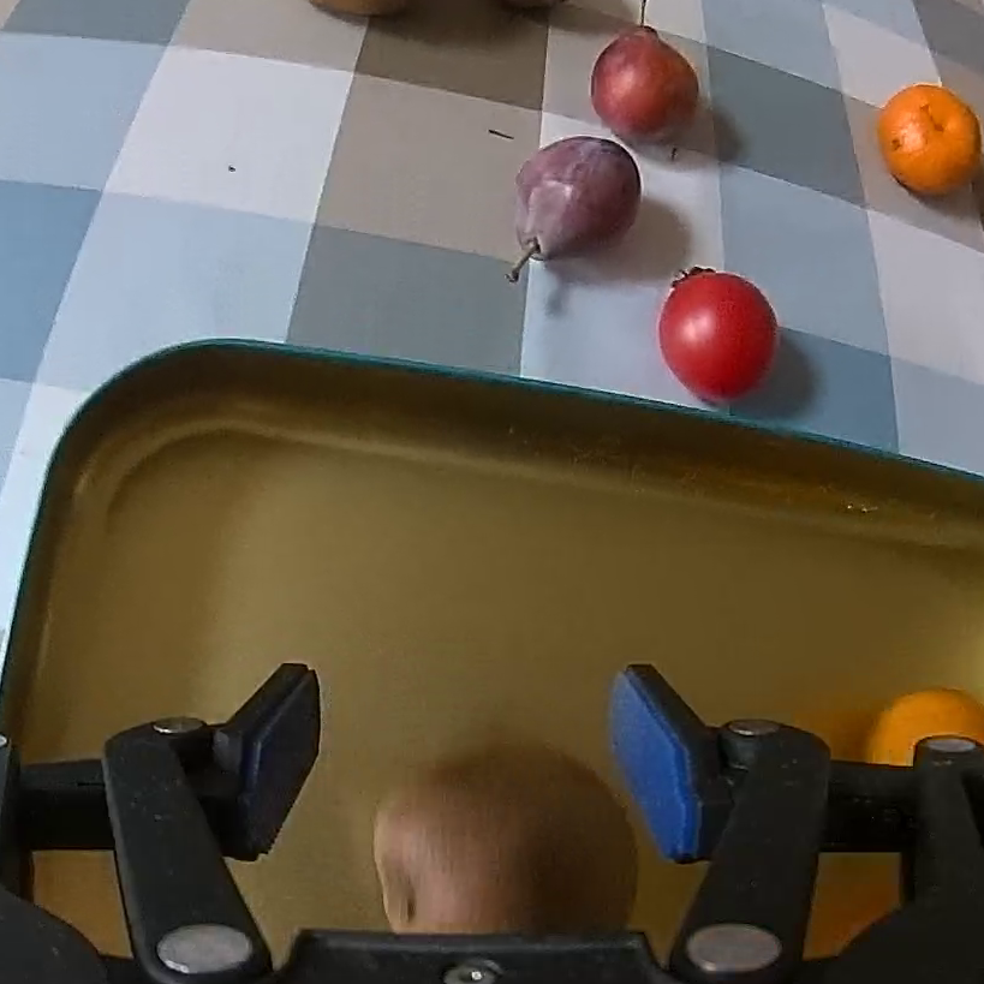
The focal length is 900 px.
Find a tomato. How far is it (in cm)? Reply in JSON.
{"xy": [716, 323], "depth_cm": 23.4}
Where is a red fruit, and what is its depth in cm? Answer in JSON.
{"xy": [643, 79], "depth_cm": 26.1}
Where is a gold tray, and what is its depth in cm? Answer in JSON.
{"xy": [469, 552], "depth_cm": 22.2}
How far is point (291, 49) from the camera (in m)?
0.272
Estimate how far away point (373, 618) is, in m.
0.211
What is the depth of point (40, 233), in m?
0.230
